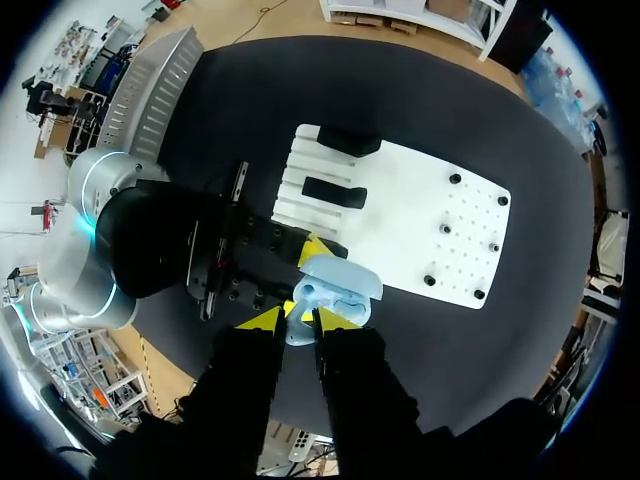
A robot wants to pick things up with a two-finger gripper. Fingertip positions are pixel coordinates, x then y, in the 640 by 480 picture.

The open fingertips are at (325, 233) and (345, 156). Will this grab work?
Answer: No

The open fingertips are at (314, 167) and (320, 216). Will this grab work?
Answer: Yes

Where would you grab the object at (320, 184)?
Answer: [[297, 185], [375, 205]]

